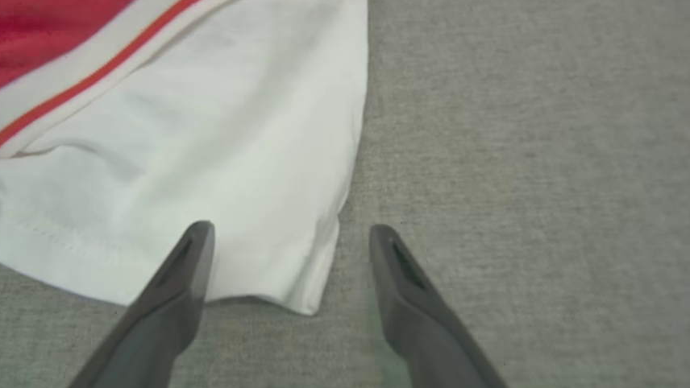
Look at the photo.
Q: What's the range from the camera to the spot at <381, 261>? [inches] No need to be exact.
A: Somewhere near 4in.
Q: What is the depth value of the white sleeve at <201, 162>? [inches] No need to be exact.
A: The camera is 5in from the white sleeve at <201, 162>.
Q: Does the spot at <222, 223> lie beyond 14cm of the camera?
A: Nope.
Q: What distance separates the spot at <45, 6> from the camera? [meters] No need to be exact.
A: About 0.11m.
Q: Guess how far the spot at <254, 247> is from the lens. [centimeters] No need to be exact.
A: That's 11cm.
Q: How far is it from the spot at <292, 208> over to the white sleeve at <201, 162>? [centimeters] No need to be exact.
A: approx 3cm
